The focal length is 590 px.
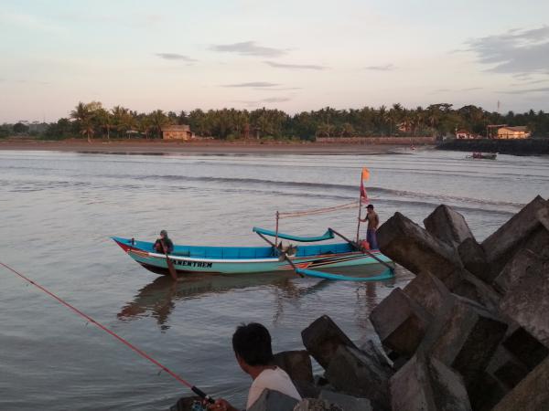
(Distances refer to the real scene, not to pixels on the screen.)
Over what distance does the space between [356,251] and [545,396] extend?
13.4 metres

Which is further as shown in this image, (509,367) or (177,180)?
(177,180)

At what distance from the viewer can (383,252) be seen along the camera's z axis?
572 cm

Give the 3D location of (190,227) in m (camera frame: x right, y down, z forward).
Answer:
(-3.20, 0.86, 22.58)

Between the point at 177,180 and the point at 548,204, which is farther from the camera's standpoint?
the point at 177,180

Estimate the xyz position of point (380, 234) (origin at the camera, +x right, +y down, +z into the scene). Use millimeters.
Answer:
(1032, 282, 5709)

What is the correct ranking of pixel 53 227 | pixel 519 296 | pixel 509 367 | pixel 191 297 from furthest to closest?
pixel 53 227, pixel 191 297, pixel 509 367, pixel 519 296

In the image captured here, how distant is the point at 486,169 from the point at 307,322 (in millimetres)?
51904

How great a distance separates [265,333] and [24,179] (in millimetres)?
42326

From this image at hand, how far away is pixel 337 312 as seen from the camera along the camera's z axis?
12.0 meters

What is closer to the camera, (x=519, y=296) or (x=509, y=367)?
(x=519, y=296)

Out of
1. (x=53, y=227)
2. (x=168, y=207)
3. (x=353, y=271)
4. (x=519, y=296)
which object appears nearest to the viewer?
(x=519, y=296)

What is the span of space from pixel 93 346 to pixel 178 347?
1.41m

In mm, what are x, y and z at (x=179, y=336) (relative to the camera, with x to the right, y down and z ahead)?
(-1624, 2255, 10149)

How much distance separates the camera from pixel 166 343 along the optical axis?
9771 millimetres

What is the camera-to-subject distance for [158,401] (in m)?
7.49

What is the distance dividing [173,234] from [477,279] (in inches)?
639

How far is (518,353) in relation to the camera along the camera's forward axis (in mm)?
4633

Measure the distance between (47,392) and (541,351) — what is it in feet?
20.5

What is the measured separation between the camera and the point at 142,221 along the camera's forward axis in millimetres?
24023

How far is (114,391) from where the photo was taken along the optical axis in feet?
25.8

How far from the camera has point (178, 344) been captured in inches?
381

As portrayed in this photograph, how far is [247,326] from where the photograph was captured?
3.77 m
